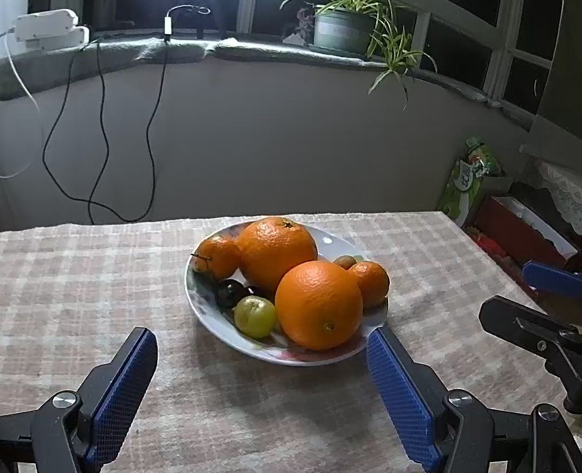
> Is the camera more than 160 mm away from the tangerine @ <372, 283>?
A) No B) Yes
B
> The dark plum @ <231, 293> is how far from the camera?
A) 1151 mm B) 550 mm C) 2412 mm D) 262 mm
D
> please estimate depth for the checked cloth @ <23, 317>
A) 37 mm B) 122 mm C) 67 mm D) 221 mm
D
